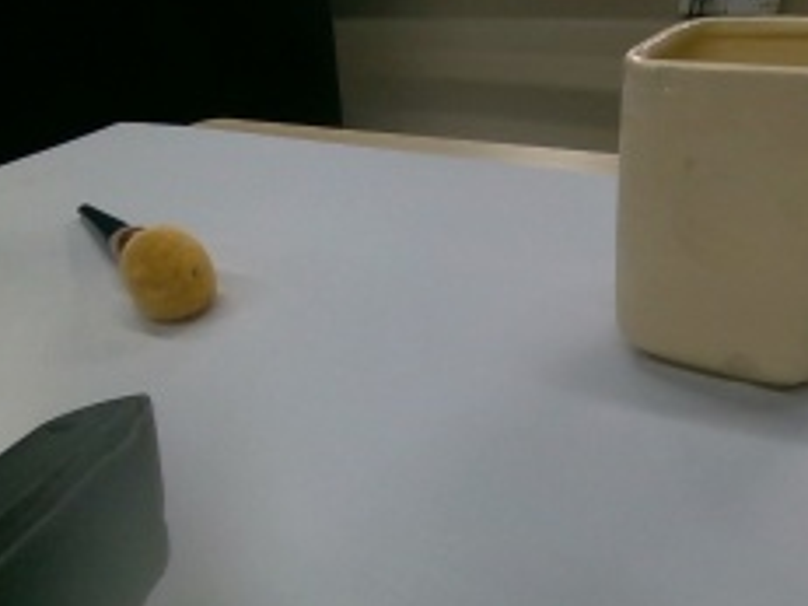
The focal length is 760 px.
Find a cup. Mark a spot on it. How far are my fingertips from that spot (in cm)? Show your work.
Where the fingertips would meet: pixel (520, 414), depth ≈ 11.2 cm
Cup: pixel (757, 96), depth ≈ 21.6 cm
Ahead = object depth - fingertip depth = 21.6 - 11.2 = 10.4 cm
Right of the fingertips ≈ 7.6 cm
Down from the fingertips ≈ -8.5 cm
Straight-line distance = √(ahead² + right² + down²) = √(10.4² + 7.6² + (-8.5)²) = 15.4 cm
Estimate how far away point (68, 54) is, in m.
1.163
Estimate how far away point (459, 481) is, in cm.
24.1
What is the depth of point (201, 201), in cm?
48.7
